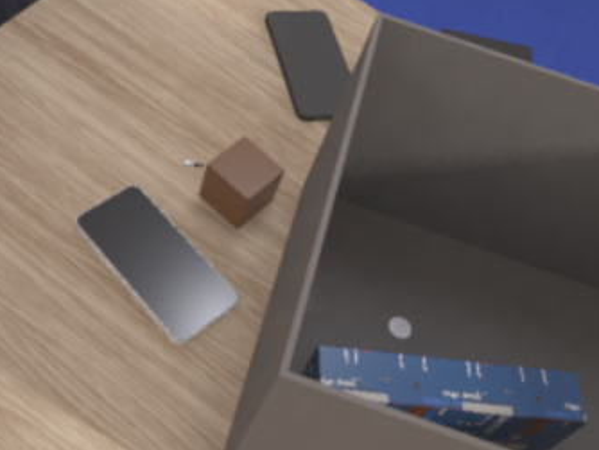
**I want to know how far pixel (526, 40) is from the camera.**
about 2.283 metres

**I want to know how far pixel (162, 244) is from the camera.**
about 0.731 metres

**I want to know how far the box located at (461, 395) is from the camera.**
about 0.626 metres

